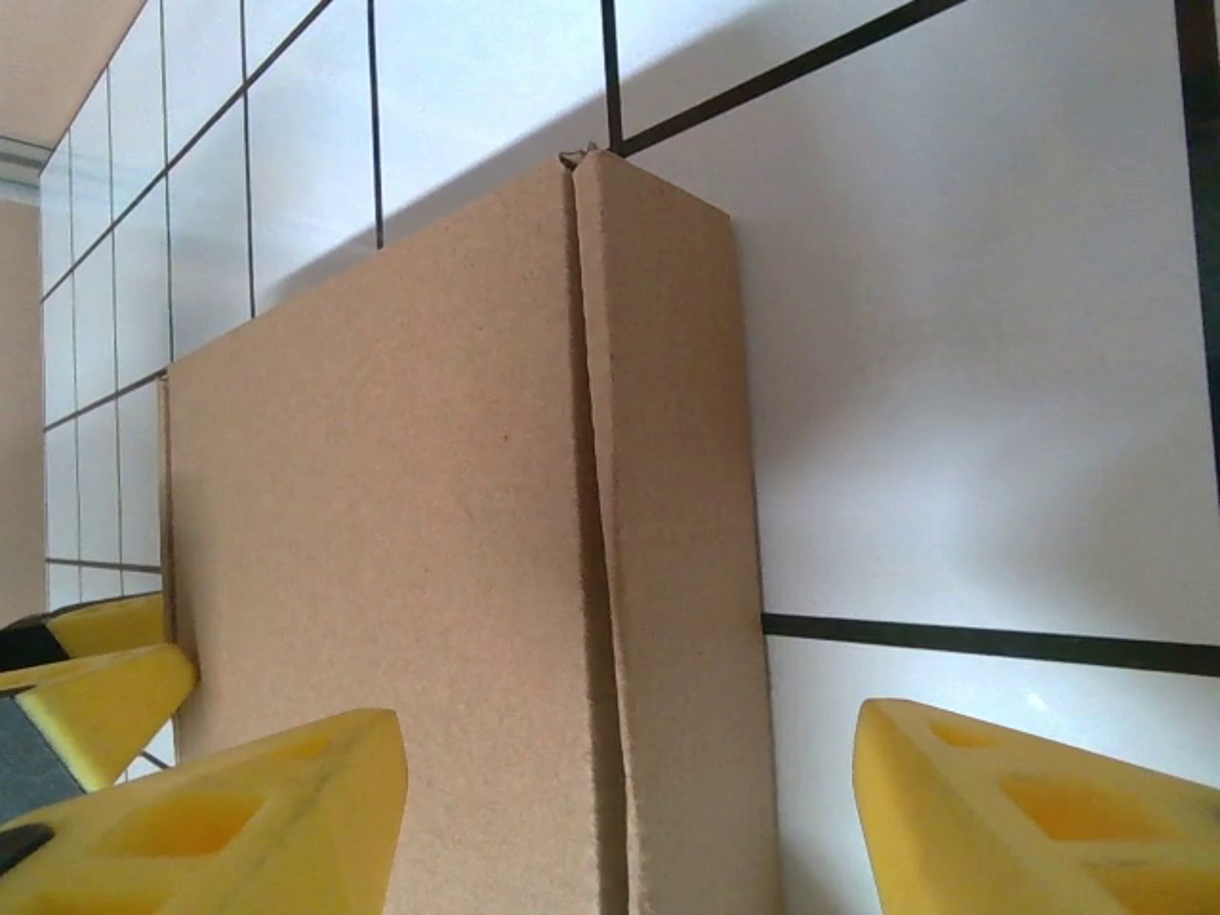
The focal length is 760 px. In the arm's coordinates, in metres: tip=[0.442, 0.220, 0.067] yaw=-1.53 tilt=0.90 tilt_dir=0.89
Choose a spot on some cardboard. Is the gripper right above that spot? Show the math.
Cardboard: pixel (460, 496)
Going straight down, the gripper lands at: (832, 677)
Error right in the picture ≈ -0.049 m
Error up in the picture ≈ 0.033 m
Picture right, in the arm's axes = (cos(yaw), sin(yaw)) = (cos(-1.53), sin(-1.53)) = (0.041, -0.999)
Picture up, in the arm's axes = (-sin(yaw), cos(yaw)) = (0.999, 0.041)
Move = error right × picture right + error up × picture up = -0.049 × (0.041, -0.999) + 0.033 × (0.999, 0.041) = (0.031, 0.050) m
Target = tip + move = (0.442, 0.220) + (0.031, 0.050) = (0.473, 0.270) m
Length of the move = √(0.031² + 0.050²) = 0.059 m
Lined up (within 0.02 m)? 0.059 ≥ 0.02, so no
